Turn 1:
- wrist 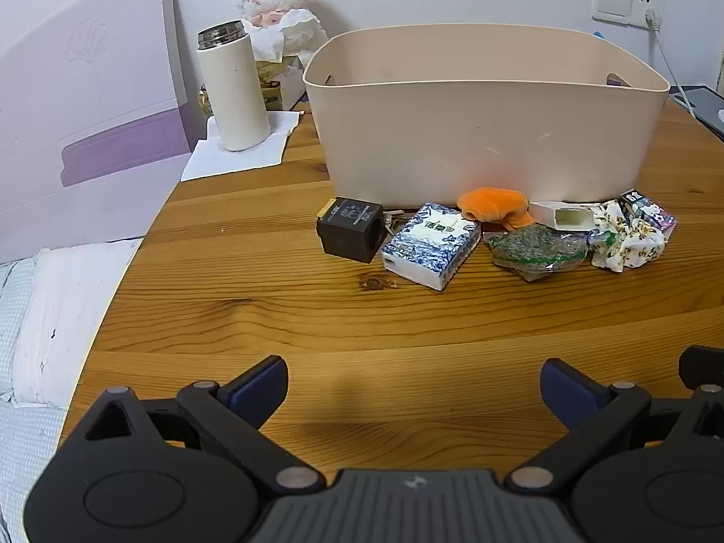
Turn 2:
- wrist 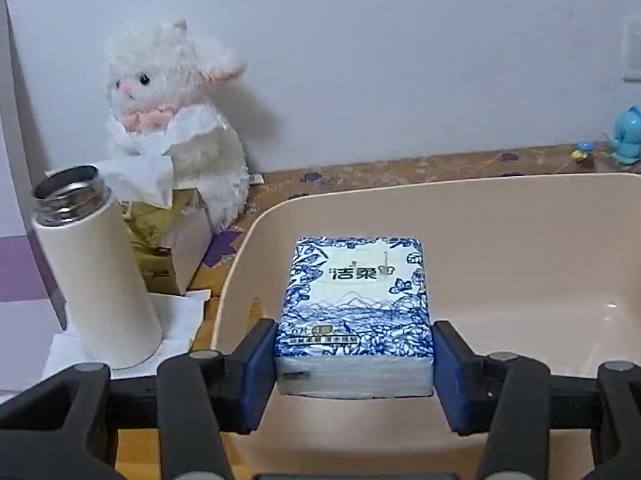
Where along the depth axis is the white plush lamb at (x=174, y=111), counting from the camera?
I'd estimate 0.510 metres.
